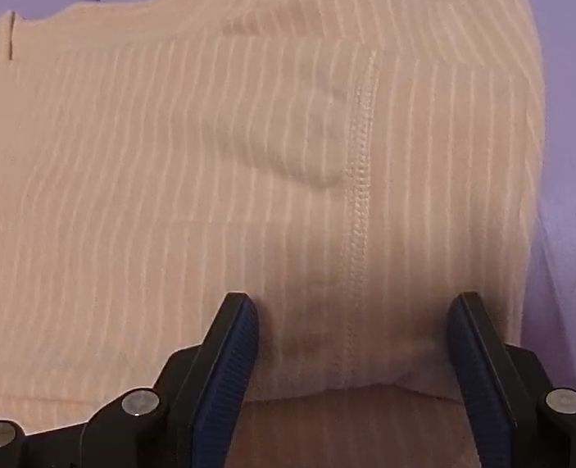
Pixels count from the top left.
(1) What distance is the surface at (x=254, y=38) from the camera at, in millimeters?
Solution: 157 mm
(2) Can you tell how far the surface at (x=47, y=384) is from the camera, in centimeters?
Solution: 13 cm
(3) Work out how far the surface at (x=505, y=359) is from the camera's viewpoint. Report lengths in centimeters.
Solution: 9 cm
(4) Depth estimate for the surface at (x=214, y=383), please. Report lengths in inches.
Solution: 4 in
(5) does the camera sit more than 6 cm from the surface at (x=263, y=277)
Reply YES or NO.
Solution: YES
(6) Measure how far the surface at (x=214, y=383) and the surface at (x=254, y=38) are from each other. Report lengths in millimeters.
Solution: 113 mm
